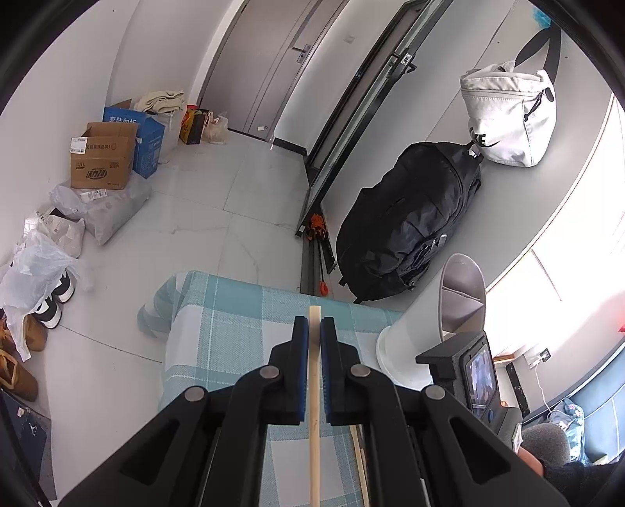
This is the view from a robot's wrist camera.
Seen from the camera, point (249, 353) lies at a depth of 24.3 cm.
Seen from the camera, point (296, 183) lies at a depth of 165.5 cm.
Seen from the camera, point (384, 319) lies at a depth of 39.0 cm.
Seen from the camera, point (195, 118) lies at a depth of 129.8 cm.
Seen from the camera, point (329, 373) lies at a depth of 7.8 cm.
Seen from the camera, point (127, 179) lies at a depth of 68.8 cm.
